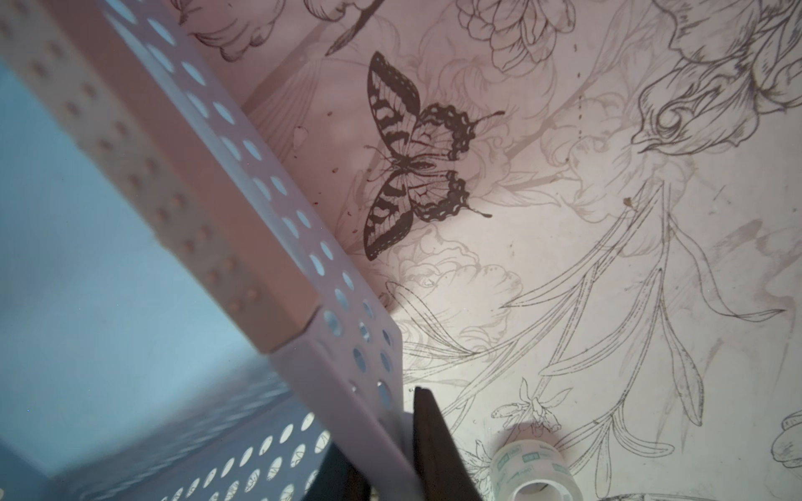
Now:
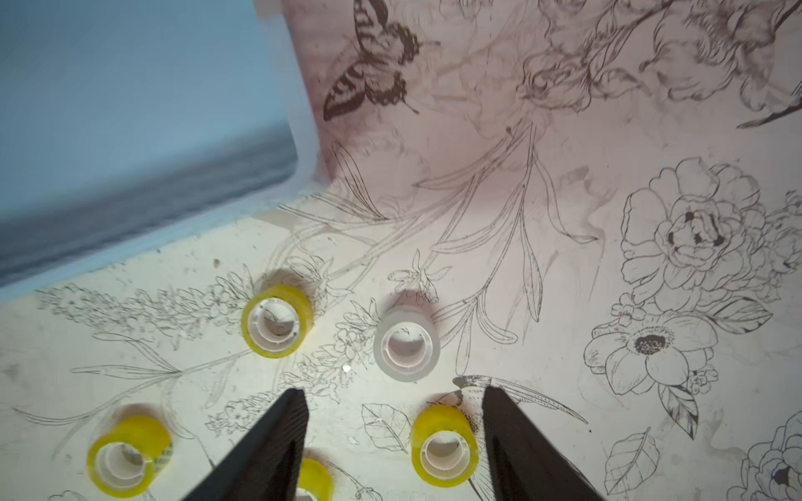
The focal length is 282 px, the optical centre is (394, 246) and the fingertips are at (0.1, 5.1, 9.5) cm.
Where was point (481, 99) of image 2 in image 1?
[579, 171]
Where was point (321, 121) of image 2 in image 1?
[365, 262]
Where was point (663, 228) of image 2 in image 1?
out of view
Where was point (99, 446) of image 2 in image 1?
out of view
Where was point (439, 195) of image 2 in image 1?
[539, 310]
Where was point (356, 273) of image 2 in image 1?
[452, 418]
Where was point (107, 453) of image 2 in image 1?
out of view
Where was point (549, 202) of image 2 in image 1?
[702, 281]
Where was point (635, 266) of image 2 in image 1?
out of view
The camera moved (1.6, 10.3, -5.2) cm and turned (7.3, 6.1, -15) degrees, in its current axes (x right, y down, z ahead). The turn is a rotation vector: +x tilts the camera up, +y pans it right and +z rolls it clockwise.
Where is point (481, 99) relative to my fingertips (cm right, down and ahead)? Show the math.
Same point in image 1: (579, 171)
Lens distortion: small
Without the rotation = (579, 171) rotated by (-7.3, -6.1, 15) degrees = (544, 254)
Shift in y = 254 - 99 = 155 px
Pixels from centre = 254 - 246 = 8 px
Depth = (focal length · move down - pixels from centre · move ahead) / shift = (282 · 10.3 - 8 · (-5.2)) / 155 = (2904.6 - (-41.6)) / 155 = 2946.2 / 155 = 19.0 cm
Right of the camera ≈ 5.9 cm
Down from the camera ≈ -9.3 cm
From the fingertips = (right, down, depth) - fingertips = (5.9, -9.3, 19.0) - (0.1, 5.1, 9.5) = (5.8, -14.4, 9.5) cm
If I closed now, would that point be between the fingertips? no
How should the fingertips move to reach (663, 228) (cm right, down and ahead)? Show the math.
Same point in image 1: out of view, so can't triangulate
Estimated depth ≈ 20.7 cm
Right of the camera = (x - centre x) · depth / focal length = (663 - 394) · 20.7 / 282 = 19.7 cm
Down from the camera = (y - centre y) · depth / focal length = (228 - 246) · 20.7 / 282 = -1.3 cm
From the fingertips = (right, down, depth) - fingertips = (19.7, -1.3, 20.7) - (0.1, 5.1, 9.5) = (19.6, -6.4, 11.2) cm
If I closed now, would that point be between the fingertips? no
